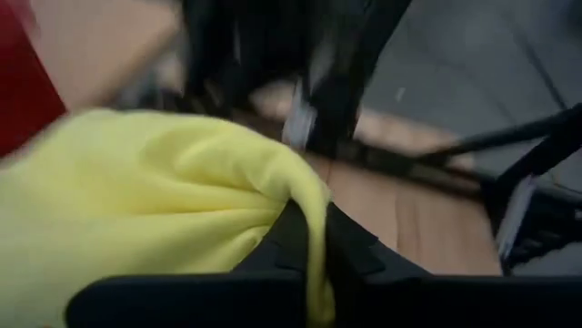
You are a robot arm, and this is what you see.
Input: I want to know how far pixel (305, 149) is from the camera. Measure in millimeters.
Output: 609
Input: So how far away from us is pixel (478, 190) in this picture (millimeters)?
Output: 610
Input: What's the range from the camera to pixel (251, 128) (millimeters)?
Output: 605
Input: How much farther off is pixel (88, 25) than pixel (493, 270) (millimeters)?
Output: 172
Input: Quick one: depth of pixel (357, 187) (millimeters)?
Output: 575
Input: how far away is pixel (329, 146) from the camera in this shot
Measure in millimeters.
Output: 621
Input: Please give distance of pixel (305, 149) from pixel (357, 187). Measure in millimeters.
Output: 130
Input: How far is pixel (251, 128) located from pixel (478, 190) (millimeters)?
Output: 490
